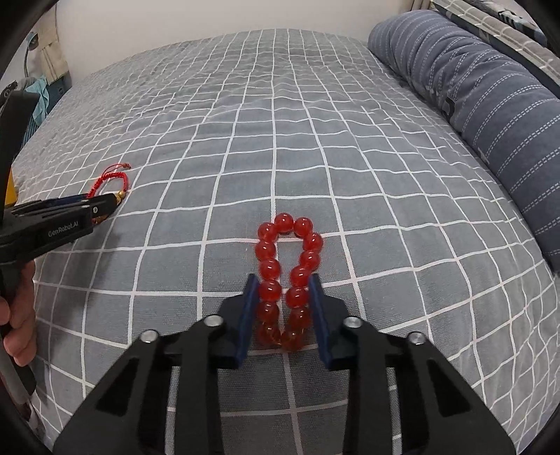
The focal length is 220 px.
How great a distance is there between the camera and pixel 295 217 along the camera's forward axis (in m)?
0.16

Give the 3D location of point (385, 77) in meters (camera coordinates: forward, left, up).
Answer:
(0.460, -0.288, 0.435)

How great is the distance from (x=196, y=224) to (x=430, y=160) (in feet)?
0.91

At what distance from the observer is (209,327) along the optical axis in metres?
0.07

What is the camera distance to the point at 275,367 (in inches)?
3.95

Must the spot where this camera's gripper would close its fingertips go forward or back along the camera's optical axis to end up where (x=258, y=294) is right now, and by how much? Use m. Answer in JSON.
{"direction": "back", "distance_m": 0.023}

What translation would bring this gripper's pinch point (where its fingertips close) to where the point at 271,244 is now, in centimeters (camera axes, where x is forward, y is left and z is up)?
(1.0, 1.0, 2.6)

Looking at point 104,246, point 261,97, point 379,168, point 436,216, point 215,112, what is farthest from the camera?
point 261,97

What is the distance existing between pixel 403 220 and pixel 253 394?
16.6 cm

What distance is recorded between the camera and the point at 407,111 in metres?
0.32

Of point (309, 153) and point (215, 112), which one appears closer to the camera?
point (309, 153)

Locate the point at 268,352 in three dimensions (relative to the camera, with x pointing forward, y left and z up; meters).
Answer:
(0.106, 0.009, -0.069)

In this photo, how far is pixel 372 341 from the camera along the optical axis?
62 mm

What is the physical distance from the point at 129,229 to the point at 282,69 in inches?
18.94

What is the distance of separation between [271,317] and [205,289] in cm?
4.5

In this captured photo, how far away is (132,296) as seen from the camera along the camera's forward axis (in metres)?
0.11

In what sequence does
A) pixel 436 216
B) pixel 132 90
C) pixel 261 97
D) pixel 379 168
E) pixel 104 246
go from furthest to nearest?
pixel 132 90
pixel 261 97
pixel 379 168
pixel 436 216
pixel 104 246

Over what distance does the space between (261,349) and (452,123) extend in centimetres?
51.8

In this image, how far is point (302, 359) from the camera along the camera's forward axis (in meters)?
0.10

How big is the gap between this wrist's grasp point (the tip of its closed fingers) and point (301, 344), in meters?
0.04

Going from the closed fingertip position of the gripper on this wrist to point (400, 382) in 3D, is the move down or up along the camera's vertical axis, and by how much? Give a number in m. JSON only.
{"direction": "down", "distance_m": 0.017}

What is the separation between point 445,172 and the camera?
0.693 ft

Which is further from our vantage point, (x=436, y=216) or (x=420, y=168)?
(x=420, y=168)

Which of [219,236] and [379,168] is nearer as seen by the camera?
[219,236]

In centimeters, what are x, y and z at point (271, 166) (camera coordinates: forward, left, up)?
(19.4, 1.3, 5.7)

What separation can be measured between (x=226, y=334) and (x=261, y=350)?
48mm

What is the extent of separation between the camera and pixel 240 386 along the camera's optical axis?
92 millimetres
